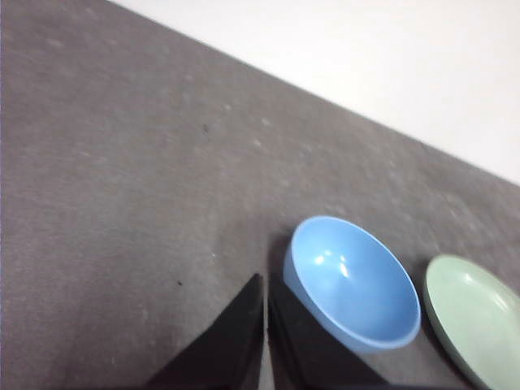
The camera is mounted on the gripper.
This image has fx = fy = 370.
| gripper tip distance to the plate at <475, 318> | 445 millimeters. |
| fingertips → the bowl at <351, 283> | 282 millimeters. |
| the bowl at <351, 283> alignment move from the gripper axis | Right 88 millimeters / down 149 millimeters. |
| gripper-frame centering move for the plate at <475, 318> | Right 260 millimeters / down 234 millimeters. |
